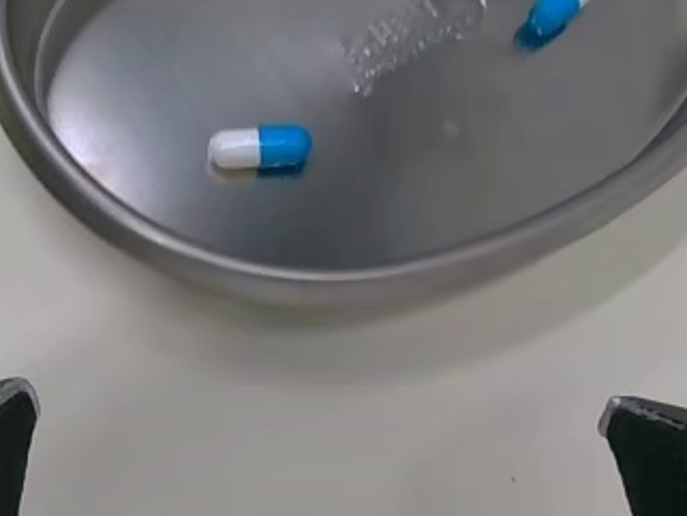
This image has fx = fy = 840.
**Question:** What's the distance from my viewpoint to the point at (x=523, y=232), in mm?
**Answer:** 150 mm

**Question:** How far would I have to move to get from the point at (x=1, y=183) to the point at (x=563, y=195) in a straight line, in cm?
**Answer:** 11.3 cm

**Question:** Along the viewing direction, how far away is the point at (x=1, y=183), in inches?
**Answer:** 6.3 in

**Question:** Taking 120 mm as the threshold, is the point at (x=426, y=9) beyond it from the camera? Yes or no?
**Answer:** yes

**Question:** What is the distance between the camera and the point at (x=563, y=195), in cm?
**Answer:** 18.0 cm

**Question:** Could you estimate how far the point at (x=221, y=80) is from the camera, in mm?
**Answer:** 180 mm

